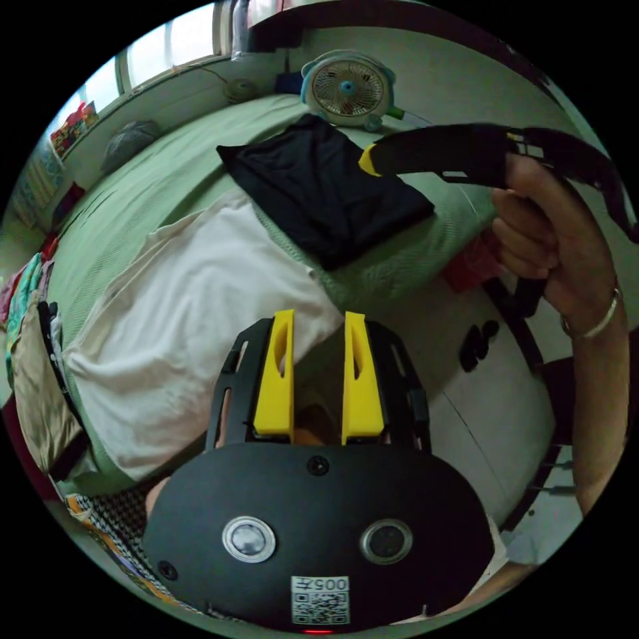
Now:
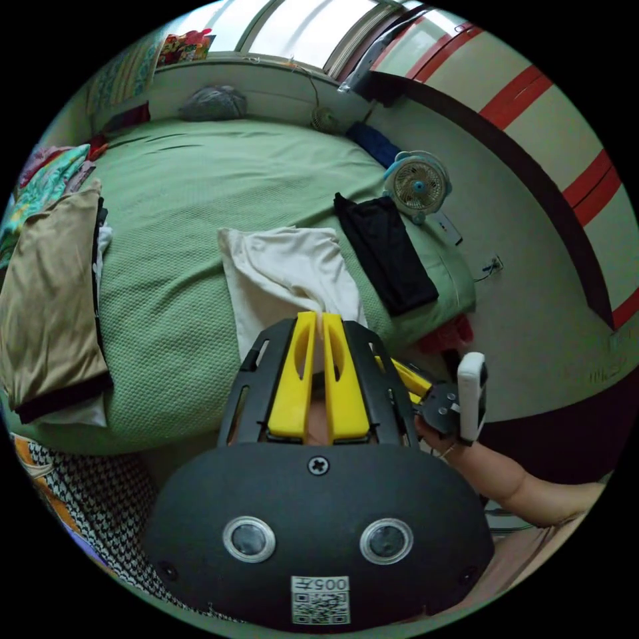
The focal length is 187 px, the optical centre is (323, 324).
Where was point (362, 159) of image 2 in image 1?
[289, 102]
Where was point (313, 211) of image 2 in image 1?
[191, 187]
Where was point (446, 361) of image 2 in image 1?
[491, 297]
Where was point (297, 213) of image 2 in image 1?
[177, 201]
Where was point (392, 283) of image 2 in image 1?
[313, 215]
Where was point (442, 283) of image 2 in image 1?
[435, 189]
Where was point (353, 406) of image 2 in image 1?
moved
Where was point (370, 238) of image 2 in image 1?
[275, 171]
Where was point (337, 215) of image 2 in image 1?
[228, 172]
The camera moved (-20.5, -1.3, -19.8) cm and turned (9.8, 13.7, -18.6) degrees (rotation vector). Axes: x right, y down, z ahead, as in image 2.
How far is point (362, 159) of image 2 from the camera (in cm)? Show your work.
In image 1: (289, 102)
Lens distortion: too large to triangulate
Estimated depth ≈ 90.8 cm
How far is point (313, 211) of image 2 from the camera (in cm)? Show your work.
In image 1: (191, 187)
Lens distortion: too large to triangulate
Estimated depth ≈ 45.2 cm
